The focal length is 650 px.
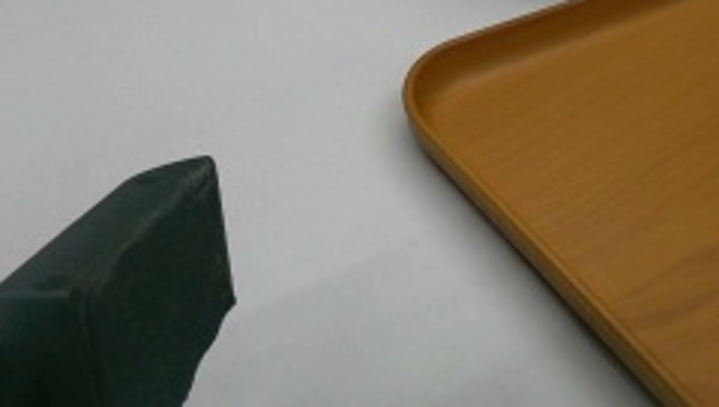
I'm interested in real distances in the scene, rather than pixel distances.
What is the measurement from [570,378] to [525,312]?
0.067 feet

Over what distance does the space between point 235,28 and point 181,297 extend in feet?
0.625

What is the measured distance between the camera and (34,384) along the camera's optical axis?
2.78 inches

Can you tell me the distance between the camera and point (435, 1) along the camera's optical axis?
265 mm

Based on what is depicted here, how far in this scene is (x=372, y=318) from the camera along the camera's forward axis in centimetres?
16.0

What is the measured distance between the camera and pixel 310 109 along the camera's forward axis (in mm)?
220

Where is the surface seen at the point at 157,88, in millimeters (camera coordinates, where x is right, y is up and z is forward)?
(-68, 39, 232)

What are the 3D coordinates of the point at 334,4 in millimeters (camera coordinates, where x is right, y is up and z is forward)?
(-9, 80, 267)

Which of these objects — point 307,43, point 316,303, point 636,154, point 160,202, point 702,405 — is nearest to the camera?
point 160,202

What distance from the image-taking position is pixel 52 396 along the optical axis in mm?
71

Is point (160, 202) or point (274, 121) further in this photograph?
point (274, 121)

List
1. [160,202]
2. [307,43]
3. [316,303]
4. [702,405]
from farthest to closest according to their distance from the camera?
1. [307,43]
2. [316,303]
3. [702,405]
4. [160,202]

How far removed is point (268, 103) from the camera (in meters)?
0.224

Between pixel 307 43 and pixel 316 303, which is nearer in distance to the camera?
pixel 316 303

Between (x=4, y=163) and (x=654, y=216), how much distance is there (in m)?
0.193

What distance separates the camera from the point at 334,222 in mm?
183

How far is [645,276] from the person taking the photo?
0.159m

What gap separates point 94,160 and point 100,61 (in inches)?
2.13

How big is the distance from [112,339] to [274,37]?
0.195 metres

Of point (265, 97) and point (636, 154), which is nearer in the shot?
point (636, 154)

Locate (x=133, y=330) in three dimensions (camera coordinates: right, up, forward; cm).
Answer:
(-2.5, -1.4, 7.6)

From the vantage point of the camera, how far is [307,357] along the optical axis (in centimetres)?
15.4
